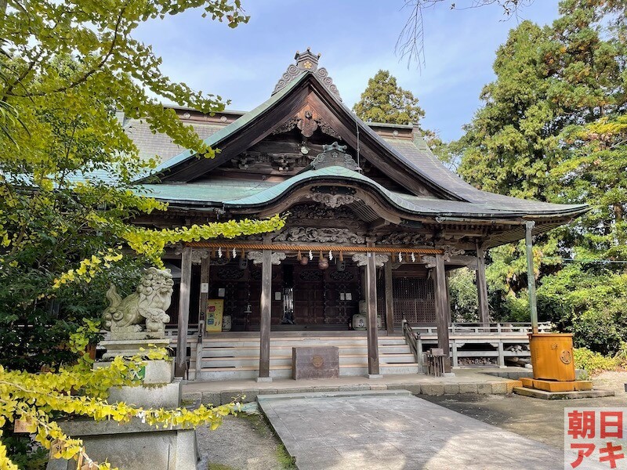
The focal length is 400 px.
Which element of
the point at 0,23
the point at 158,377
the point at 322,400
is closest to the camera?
the point at 0,23

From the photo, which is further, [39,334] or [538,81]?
[538,81]

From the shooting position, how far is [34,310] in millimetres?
3895

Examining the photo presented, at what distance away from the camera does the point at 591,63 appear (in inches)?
770

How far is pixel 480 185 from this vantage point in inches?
890

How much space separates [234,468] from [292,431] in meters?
1.14

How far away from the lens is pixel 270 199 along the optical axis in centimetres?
845

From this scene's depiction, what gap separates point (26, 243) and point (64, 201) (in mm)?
611

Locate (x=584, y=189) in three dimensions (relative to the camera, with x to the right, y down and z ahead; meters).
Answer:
(12.41, -2.07, 18.25)

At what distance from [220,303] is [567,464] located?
10770mm

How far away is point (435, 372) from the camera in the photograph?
9586 mm

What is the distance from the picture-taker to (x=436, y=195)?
11.7m

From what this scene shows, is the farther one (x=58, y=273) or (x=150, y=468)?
(x=58, y=273)

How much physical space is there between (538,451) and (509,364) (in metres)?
8.12

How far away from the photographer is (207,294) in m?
12.4

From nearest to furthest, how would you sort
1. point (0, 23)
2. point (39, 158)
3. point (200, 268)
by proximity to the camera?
point (0, 23) < point (39, 158) < point (200, 268)

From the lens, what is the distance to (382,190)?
348 inches

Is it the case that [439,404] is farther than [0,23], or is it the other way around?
[439,404]

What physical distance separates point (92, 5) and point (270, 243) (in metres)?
7.41

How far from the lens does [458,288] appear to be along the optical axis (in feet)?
82.2

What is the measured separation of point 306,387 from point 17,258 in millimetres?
5756

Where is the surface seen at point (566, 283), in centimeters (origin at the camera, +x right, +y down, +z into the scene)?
(1069, 204, 1684)

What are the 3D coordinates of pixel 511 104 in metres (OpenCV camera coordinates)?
(10.66, -7.03, 21.45)
